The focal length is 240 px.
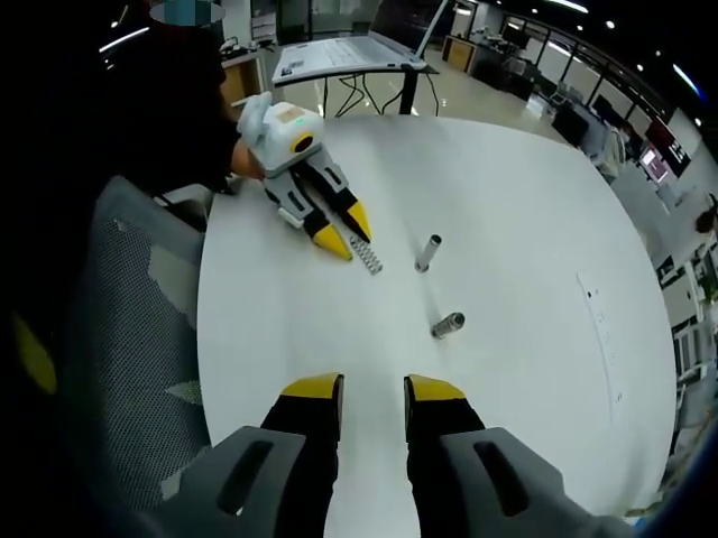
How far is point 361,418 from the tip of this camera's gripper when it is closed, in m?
0.11

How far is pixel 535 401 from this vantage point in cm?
20.6

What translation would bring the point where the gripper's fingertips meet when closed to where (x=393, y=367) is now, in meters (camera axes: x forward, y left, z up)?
(0.100, -0.021, -0.032)

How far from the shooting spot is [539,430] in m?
0.19

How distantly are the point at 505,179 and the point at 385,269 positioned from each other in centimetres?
31.6

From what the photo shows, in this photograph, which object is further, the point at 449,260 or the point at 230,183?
the point at 230,183

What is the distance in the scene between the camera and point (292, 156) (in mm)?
209

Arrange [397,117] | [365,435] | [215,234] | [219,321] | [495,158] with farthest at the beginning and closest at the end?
[397,117], [495,158], [215,234], [219,321], [365,435]

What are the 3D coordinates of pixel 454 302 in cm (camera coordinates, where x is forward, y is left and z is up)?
(26.0, -10.0, -3.2)

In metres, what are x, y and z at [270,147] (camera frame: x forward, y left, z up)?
(0.181, 0.088, 0.115)

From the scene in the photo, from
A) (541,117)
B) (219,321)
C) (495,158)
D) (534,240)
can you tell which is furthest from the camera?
(541,117)

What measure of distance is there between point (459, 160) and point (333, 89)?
2736 mm

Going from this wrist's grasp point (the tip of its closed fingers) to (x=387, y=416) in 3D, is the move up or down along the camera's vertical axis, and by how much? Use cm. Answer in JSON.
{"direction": "down", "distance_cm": 7.8}

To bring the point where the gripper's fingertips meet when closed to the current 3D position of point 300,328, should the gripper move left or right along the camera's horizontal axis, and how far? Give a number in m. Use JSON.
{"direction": "left", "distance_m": 0.075}

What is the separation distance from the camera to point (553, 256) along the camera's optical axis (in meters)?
0.30

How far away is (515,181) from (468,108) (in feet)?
9.32

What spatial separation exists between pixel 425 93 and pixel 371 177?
118.50 inches

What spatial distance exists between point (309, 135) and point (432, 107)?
2715mm

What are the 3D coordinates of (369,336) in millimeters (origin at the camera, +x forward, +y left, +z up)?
(238, -2, -64)

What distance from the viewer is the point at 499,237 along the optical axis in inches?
12.14

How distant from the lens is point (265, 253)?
0.895 feet

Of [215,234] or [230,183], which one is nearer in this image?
[215,234]

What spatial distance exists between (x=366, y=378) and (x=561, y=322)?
0.28 meters

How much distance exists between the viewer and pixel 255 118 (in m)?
0.16

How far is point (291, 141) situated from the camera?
183 mm

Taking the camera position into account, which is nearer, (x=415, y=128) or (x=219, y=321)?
(x=219, y=321)

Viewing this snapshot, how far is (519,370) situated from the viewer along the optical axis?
0.23 metres
